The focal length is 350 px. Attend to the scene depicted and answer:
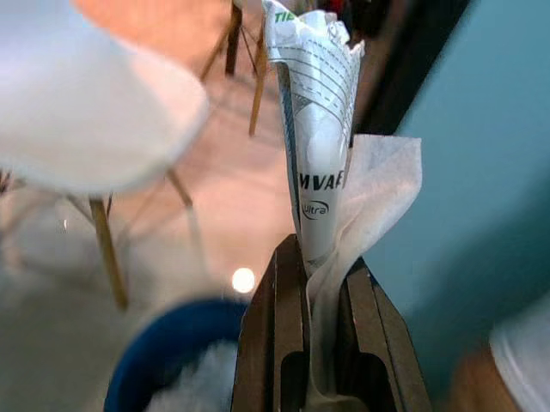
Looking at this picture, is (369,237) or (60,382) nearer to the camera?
(369,237)

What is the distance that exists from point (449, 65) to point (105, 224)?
0.650m

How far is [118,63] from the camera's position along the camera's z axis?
0.760 meters

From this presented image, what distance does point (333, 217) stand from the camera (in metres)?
0.074

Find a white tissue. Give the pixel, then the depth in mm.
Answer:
[379, 188], 85 mm

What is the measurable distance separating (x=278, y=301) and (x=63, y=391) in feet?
3.006

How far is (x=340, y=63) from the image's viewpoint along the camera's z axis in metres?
0.065

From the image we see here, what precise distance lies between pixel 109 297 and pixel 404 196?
89.0 cm

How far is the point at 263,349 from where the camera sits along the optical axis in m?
0.067

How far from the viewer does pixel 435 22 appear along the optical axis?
0.284m

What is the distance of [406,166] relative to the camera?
0.288 feet

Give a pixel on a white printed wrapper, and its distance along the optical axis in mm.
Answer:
[316, 128], 65 mm

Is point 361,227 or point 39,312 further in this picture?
point 39,312

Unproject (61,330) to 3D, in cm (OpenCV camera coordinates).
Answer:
(-49.0, 29.1, 78.9)

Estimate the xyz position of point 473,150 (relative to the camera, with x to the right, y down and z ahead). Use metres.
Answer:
(0.192, -0.051, 0.339)

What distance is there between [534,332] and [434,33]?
10.69 inches

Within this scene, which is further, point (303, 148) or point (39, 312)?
point (39, 312)

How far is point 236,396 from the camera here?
0.205ft

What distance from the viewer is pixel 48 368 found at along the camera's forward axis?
2.513 feet
